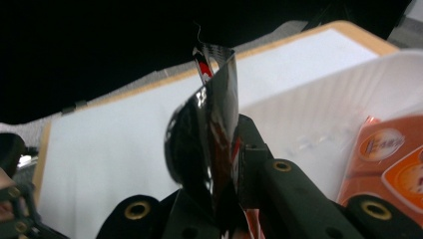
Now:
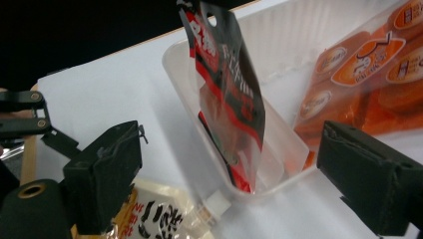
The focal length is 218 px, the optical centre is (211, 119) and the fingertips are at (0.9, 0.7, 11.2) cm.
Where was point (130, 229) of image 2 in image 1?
out of view
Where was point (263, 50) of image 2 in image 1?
[296, 123]
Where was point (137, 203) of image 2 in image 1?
out of view
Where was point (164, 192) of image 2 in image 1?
out of view
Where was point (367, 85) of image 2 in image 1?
out of view
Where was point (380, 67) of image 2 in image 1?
out of view
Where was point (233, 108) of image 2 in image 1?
out of view
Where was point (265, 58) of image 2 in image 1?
[297, 130]
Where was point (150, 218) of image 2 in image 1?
out of view
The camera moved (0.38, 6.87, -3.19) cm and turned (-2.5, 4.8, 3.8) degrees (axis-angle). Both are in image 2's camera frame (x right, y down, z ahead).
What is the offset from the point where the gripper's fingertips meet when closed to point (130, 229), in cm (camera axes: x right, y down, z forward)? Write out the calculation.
In image 1: out of view, so can't triangulate
Depth ≈ 17.8 cm
Right of the camera = (x − centre x) × depth ÷ focal length = (130 − 211) × 17.8 ÷ 218 = -6.6 cm
Down from the camera = (y − centre y) × depth ÷ focal length = (229 − 119) × 17.8 ÷ 218 = 9.0 cm
From the fingertips = (right, down, depth) − fingertips = (-6.6, 9.0, 17.8) − (0.9, 0.7, 11.2) = (-7.5, 8.3, 6.6) cm
Between the fingers? no
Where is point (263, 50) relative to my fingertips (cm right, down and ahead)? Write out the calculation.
In image 1: (296, 123)
Lens distortion: small
Without the rotation = (296, 123) rotated by (2.5, -4.8, -3.8) degrees = (275, 109)
Parallax in y = 109 − 50 = 59 px
Pixels from centre = 109 − 119 = -10 px
Depth = (focal length × move down − pixels from centre × move ahead) ÷ parallax = (218 × 6.87 − (-10) × (-3.19)) ÷ 59 = (1497.66 − 31.9) ÷ 59 = 1465.76 ÷ 59 = 24.8 cm
Right of the camera ≈ 6.1 cm
Down from the camera ≈ -7.9 cm
From the fingertips = (right, down, depth) − fingertips = (6.1, -7.9, 24.8) − (0.9, 0.7, 11.2) = (5.2, -8.6, 13.6) cm
Between the fingers? no
